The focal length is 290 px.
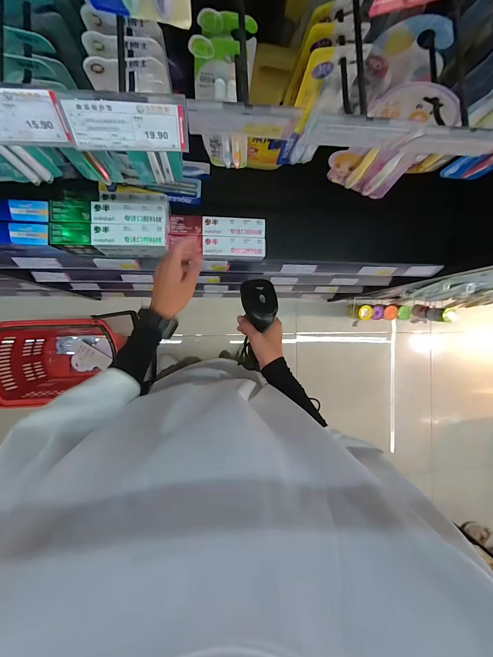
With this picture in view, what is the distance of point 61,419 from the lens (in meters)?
0.383

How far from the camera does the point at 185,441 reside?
1.061 feet

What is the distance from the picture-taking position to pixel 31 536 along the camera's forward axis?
21.4 cm

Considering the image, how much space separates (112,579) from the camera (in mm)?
192

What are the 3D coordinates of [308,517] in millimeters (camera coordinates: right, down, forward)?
(52, 156, 242)

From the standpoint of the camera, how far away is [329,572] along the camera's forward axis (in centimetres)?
20.3

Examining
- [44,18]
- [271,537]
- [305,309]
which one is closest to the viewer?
[271,537]

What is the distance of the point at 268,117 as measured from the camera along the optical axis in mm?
266

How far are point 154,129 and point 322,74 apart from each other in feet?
0.685

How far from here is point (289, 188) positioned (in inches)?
28.36

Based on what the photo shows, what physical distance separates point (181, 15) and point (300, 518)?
371 mm

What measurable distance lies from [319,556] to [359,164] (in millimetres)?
507

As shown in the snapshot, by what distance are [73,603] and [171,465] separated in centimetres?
11.9

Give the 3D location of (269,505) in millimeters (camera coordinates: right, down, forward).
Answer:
(19, 145, 239)

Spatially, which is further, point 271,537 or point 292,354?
point 292,354

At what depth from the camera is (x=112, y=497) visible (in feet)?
0.822

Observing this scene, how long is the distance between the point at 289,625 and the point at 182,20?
1.245 ft

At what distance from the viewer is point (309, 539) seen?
222 millimetres

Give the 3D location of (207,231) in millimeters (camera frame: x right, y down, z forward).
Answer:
(-90, -225, 679)

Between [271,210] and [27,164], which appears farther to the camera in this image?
[271,210]

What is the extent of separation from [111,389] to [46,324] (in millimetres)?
847

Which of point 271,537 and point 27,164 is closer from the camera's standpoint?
point 271,537

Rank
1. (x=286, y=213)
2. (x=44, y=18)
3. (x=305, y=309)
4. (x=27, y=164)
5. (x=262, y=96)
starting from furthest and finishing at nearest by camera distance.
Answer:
(x=305, y=309), (x=286, y=213), (x=262, y=96), (x=27, y=164), (x=44, y=18)
